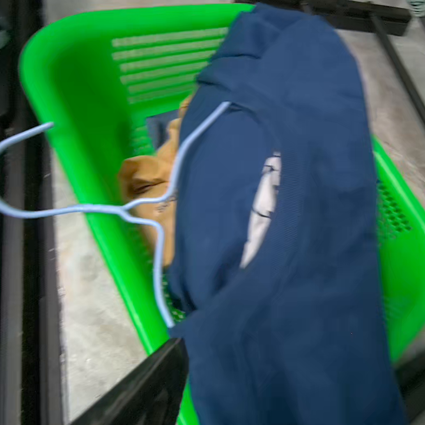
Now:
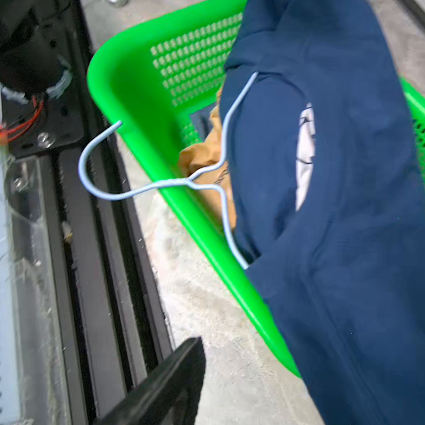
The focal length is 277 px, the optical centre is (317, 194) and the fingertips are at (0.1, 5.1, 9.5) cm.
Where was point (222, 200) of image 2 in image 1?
[159, 237]
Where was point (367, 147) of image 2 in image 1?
[329, 207]
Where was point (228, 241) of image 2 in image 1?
[154, 284]
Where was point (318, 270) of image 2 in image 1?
[252, 341]
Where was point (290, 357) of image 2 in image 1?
out of view
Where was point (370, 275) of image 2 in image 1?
[306, 353]
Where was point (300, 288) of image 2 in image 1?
[229, 359]
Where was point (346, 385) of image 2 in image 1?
out of view
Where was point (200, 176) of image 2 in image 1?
[137, 206]
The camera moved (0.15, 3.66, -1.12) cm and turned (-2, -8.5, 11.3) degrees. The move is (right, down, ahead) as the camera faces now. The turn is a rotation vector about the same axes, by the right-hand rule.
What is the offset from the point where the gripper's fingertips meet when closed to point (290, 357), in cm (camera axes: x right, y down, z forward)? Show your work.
In image 1: out of view, so can't triangulate
Depth by eye ~ 20.4 cm
Right of the camera ~ -2.0 cm
Down from the camera ~ 11.2 cm
Offset = (right, down, depth) - fingertips = (-2.0, 11.2, 20.4) - (0.1, 5.1, 9.5) = (-2.1, 6.1, 10.9) cm
Would the fingertips close on that exact spot? no
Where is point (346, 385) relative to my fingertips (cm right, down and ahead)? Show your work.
In image 1: out of view, so can't triangulate
Depth by eye ~ 19.0 cm
Right of the camera ~ 2.0 cm
Down from the camera ~ 12.3 cm
Offset = (right, down, depth) - fingertips = (2.0, 12.3, 19.0) - (0.1, 5.1, 9.5) = (1.9, 7.2, 9.5) cm
Would the fingertips close on that exact spot? no
